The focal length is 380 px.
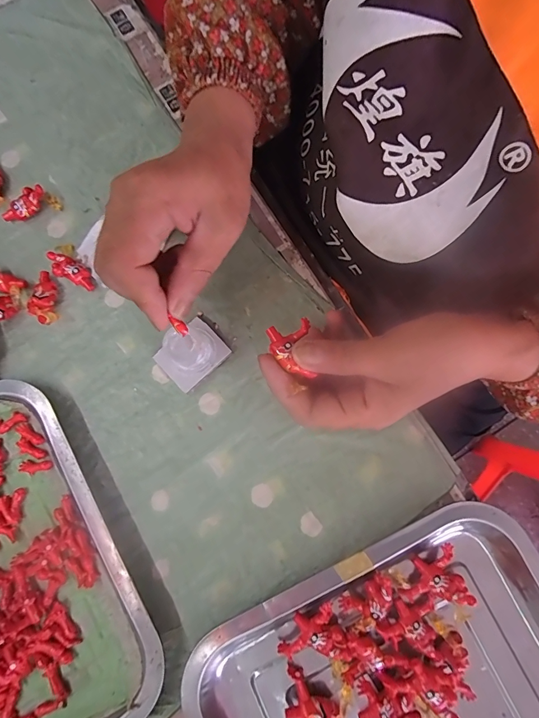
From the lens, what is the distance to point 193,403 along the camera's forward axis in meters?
0.31

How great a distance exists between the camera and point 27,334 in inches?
12.48

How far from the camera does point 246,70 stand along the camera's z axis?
0.26 meters

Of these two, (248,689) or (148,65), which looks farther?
(148,65)

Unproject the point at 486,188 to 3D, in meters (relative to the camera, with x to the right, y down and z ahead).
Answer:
(0.131, -0.103, 0.228)

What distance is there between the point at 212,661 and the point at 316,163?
14.54 inches

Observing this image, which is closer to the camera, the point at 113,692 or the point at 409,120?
the point at 409,120

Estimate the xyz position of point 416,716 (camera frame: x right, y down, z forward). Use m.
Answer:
(0.098, 0.239, 0.254)

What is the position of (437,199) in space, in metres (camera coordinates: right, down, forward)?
(0.110, -0.105, 0.249)

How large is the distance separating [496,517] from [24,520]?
348mm

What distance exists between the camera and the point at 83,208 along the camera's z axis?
0.34 meters

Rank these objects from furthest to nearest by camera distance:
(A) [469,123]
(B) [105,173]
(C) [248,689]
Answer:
(B) [105,173] → (C) [248,689] → (A) [469,123]

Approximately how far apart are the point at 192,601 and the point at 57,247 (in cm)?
30.2

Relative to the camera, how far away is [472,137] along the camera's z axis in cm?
21.6

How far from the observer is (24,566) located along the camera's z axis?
0.916ft

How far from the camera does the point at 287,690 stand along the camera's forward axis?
0.27 metres

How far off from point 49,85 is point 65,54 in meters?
0.03

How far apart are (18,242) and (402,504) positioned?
385 millimetres

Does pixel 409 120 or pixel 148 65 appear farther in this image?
pixel 148 65

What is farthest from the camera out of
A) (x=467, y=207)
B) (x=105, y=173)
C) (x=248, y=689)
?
(x=105, y=173)

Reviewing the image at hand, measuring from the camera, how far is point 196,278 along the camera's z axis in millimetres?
238

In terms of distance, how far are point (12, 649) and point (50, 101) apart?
0.45 m

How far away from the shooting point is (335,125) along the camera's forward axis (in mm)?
253
